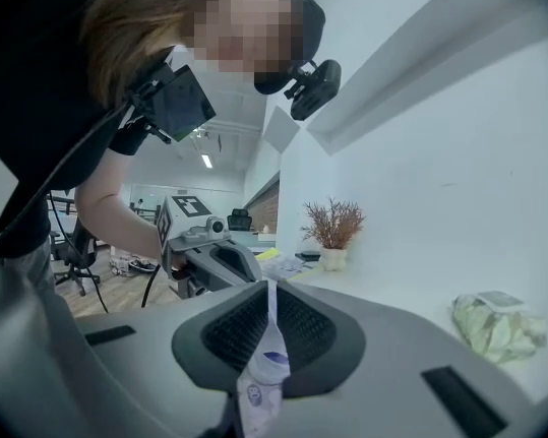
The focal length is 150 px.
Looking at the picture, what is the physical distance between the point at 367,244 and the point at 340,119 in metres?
0.670

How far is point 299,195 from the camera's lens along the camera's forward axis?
2.682 feet

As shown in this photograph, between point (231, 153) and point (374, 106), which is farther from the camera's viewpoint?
point (231, 153)

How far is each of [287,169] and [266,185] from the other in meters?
1.204

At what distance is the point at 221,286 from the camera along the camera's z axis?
15.7cm

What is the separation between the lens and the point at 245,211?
3575mm

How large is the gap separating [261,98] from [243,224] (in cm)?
273.3

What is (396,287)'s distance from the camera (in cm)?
36.8

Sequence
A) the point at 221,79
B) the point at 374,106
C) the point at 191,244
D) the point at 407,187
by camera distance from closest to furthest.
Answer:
the point at 191,244 → the point at 407,187 → the point at 374,106 → the point at 221,79

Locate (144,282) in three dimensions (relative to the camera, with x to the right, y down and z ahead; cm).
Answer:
(-193.5, 97.2, 182.7)

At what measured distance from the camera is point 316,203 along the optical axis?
32.61 inches

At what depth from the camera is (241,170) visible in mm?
5276

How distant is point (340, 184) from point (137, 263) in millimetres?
3359

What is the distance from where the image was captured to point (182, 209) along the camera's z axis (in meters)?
0.210

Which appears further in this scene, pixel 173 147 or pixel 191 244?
pixel 173 147

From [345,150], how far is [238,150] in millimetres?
4540

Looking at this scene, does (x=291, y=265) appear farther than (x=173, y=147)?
No

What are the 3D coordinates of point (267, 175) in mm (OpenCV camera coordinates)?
(-85, -612, 2089)

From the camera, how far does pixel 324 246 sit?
58.6 cm

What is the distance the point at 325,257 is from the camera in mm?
559

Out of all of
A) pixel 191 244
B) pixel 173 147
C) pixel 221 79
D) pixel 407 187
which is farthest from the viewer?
pixel 173 147

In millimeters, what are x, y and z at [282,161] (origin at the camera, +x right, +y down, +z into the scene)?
(67, -476, 1204)

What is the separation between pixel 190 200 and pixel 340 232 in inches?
19.14
